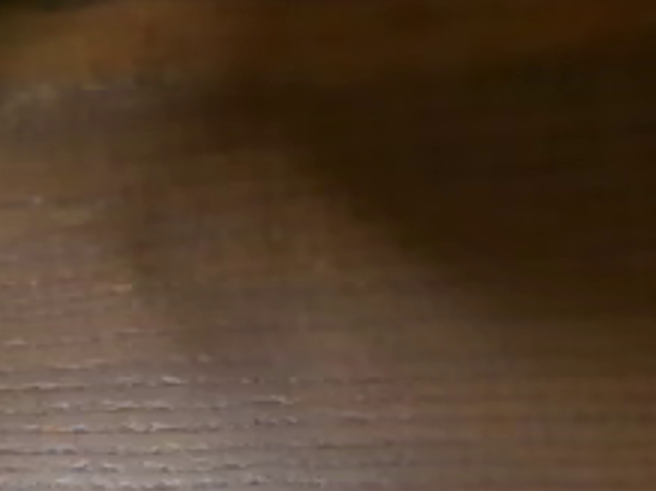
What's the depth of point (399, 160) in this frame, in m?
0.174 metres.
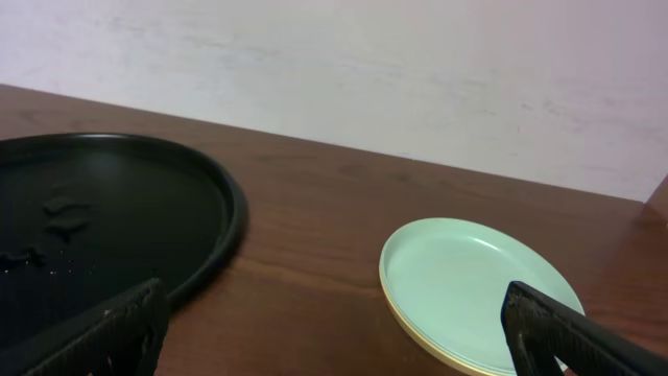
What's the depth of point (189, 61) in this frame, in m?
0.580 metres.
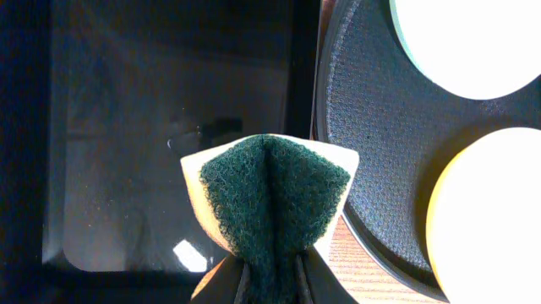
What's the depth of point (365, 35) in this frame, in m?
0.226 metres.
